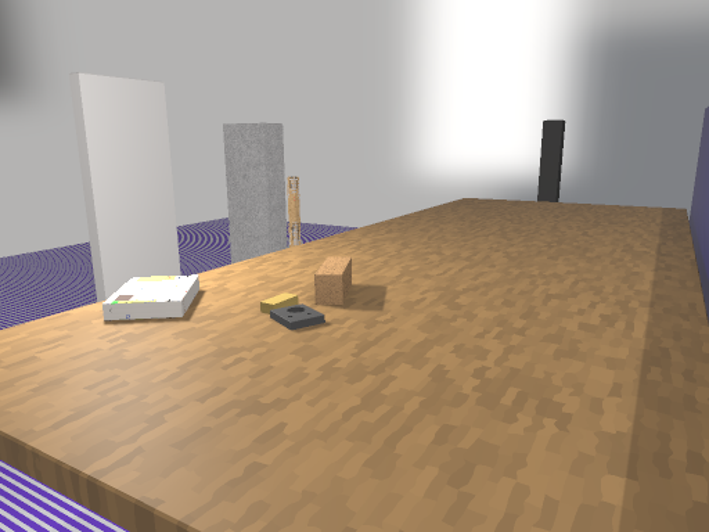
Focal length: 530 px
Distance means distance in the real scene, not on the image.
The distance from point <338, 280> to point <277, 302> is 9.3 centimetres.
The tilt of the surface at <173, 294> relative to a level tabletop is 1 degree.
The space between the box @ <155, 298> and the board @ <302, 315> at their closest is 12.0 centimetres.
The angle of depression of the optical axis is 13 degrees.
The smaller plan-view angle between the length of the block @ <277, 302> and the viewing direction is 33 degrees.
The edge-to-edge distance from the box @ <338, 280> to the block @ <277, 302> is 2.4 centimetres.
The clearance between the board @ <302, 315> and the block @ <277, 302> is 0.7 centimetres.
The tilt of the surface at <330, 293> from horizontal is 90 degrees.
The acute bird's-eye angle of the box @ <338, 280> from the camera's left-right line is 84 degrees.
